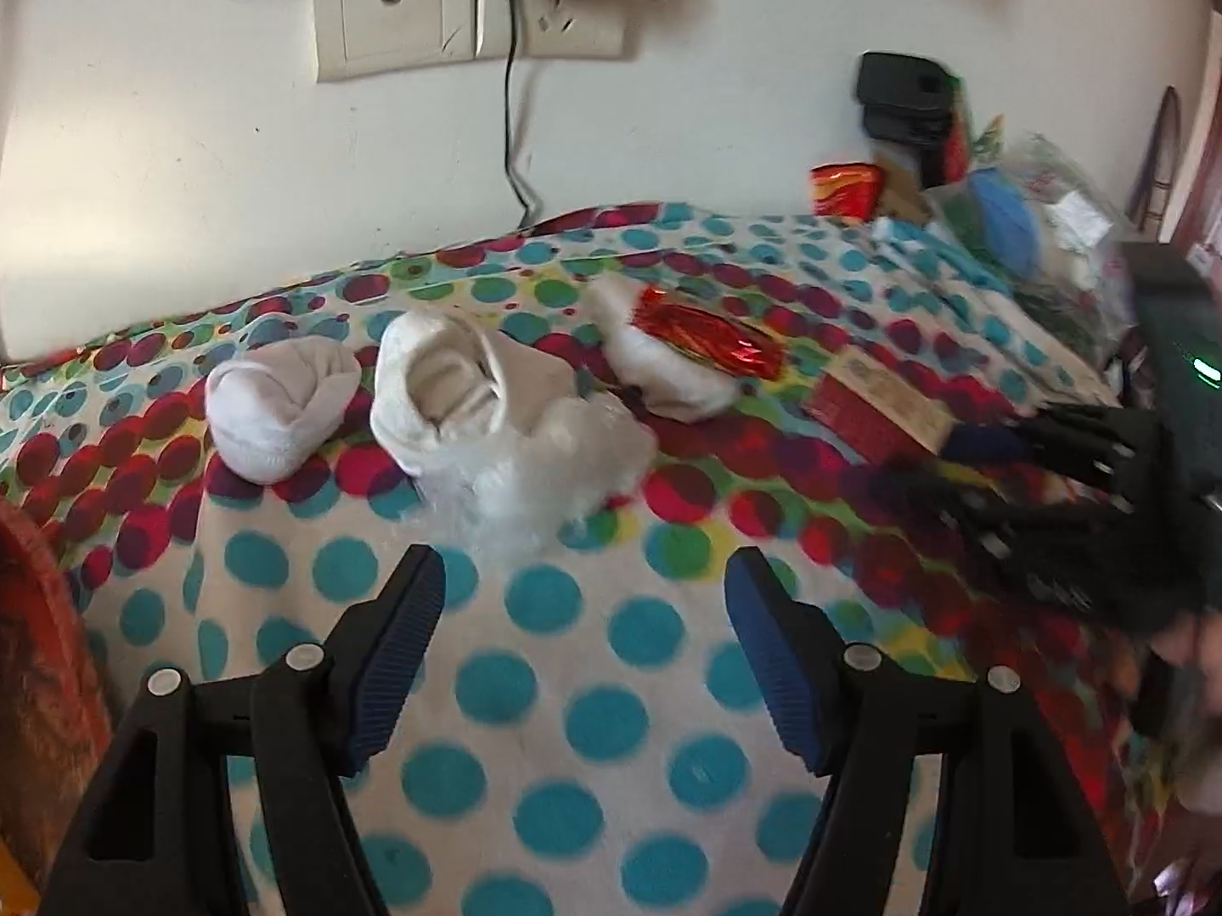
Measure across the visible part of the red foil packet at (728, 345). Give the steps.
Real span ≈ 6.2 cm
Endpoints: (637, 306), (783, 369)
Span in pixels = √((783 − 637)² + (369 − 306)²) = 159 px
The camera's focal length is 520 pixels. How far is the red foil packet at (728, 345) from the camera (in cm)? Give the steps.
Distance = focal length × real span ÷ span in pixels = 520 × 6.2 ÷ 159 = 20.3 cm
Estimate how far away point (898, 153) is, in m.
0.354
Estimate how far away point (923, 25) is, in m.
0.283
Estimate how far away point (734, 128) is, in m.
0.320
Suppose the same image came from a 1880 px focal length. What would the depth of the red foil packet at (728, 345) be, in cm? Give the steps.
Distance = focal length × real span ÷ span in pixels = 1880 × 6.2 ÷ 159 = 73.3 cm
